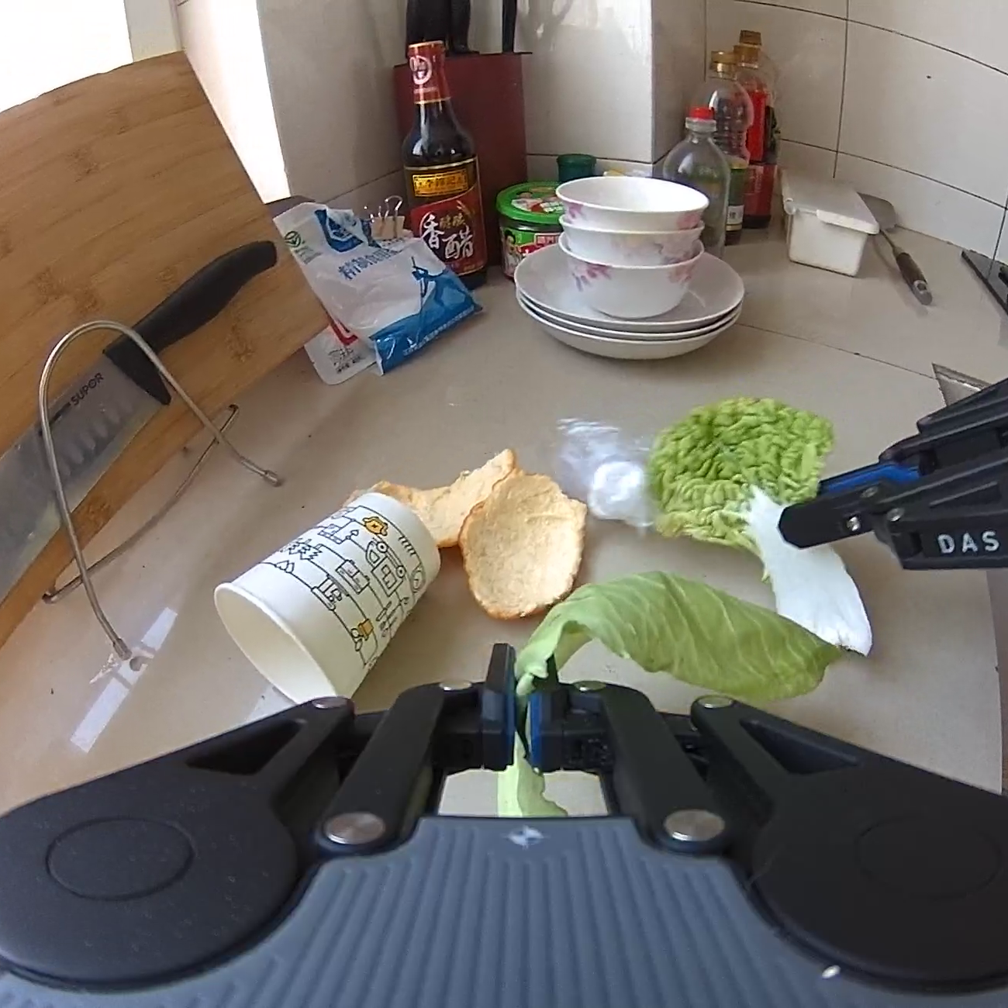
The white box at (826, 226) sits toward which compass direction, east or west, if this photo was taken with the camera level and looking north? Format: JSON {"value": "east"}
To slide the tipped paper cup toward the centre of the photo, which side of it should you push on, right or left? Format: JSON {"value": "left"}
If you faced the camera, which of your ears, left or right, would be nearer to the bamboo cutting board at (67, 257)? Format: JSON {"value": "right"}
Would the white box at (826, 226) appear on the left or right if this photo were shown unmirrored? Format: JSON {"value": "right"}
